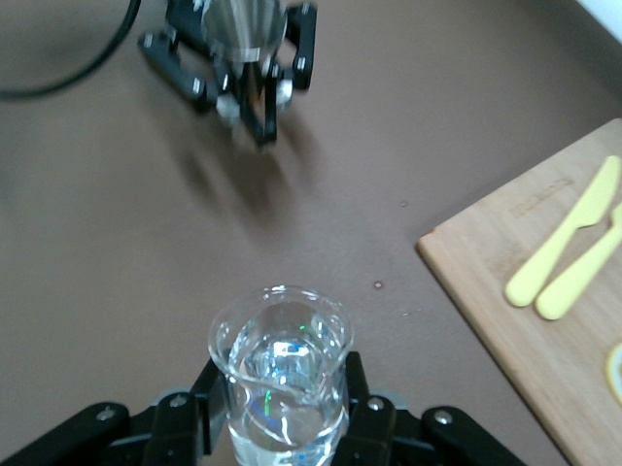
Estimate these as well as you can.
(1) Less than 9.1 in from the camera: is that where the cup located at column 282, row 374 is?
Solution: Yes
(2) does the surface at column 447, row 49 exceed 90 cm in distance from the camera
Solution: No
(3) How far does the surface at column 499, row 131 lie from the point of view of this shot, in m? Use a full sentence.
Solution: Looking through the camera, the surface at column 499, row 131 is about 0.377 m away.
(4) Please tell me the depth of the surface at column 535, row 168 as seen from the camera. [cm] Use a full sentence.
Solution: The range from the camera to the surface at column 535, row 168 is 34.5 cm.
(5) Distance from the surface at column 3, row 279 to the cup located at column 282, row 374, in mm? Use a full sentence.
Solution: The cup located at column 282, row 374 and the surface at column 3, row 279 sit about 328 mm from each other.
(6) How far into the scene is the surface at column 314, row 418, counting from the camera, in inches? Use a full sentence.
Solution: The camera is separated from the surface at column 314, row 418 by 5.7 in.
